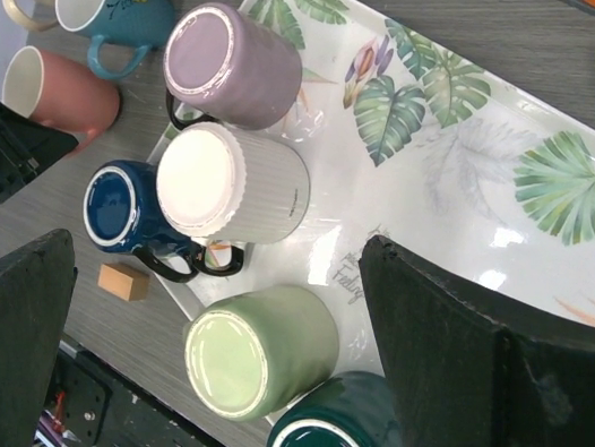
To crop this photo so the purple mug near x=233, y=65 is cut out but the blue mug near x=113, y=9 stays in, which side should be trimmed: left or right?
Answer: right
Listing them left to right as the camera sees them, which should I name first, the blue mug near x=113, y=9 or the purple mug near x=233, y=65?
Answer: the blue mug
